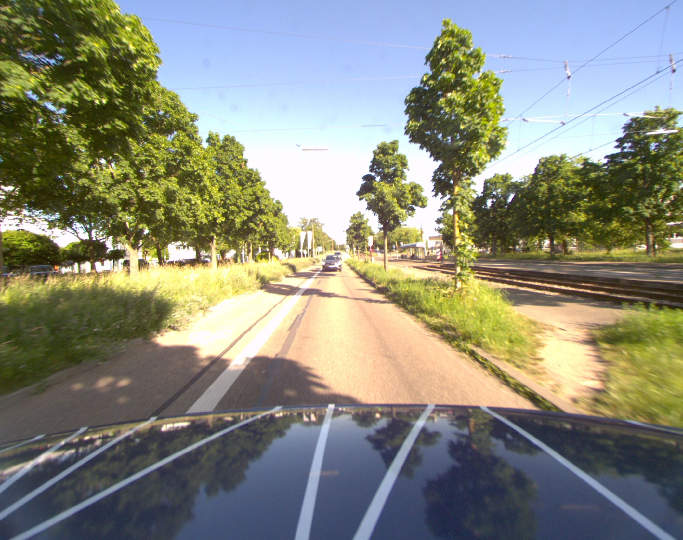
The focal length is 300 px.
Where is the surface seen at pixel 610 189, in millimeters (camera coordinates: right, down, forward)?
(25990, -7788, 29267)

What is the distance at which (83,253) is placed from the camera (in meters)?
36.0

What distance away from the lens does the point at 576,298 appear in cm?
1084

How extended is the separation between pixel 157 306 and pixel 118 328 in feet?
3.47

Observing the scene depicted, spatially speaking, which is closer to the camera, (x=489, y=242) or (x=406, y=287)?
(x=406, y=287)

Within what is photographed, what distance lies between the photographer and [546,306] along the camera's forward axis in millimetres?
8173

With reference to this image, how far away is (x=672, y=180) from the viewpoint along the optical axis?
24579mm

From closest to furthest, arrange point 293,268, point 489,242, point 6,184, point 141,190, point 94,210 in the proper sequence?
point 6,184
point 94,210
point 141,190
point 293,268
point 489,242

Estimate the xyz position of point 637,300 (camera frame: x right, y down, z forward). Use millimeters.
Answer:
(9845, 977, 10274)

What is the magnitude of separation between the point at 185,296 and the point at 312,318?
3.74 metres

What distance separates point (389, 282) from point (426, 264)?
2280 centimetres

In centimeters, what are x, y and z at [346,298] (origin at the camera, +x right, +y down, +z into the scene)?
(15, 106, 1135)

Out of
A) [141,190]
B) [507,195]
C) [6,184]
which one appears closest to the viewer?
[6,184]

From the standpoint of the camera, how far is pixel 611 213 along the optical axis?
2729 centimetres

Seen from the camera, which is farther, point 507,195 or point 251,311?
point 507,195

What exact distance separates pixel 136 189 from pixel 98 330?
15.3m

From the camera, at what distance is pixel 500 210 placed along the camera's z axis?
4740cm

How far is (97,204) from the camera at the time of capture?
1489 centimetres

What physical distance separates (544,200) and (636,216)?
9.00 m

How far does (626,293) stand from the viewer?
11658 mm

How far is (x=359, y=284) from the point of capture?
16.2 meters

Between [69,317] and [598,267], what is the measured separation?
3118 cm

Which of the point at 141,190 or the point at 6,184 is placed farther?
the point at 141,190
